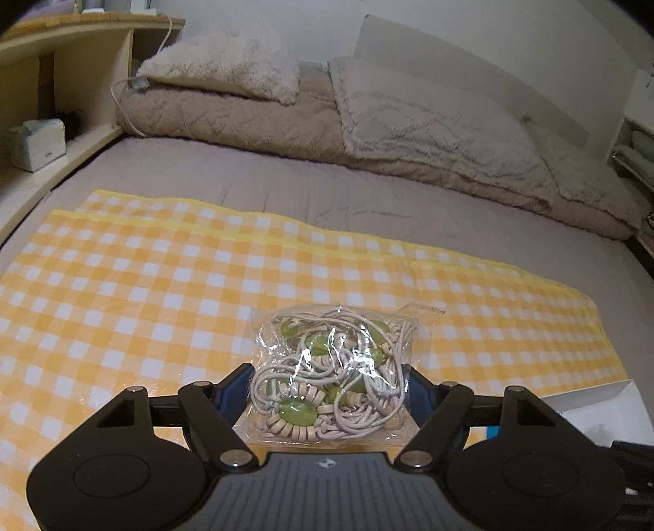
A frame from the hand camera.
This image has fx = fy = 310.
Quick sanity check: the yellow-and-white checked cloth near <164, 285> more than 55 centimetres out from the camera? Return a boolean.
false

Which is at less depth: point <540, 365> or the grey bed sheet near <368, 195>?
point <540, 365>

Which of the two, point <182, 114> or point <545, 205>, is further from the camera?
point <545, 205>

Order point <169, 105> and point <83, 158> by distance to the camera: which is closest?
point <83, 158>

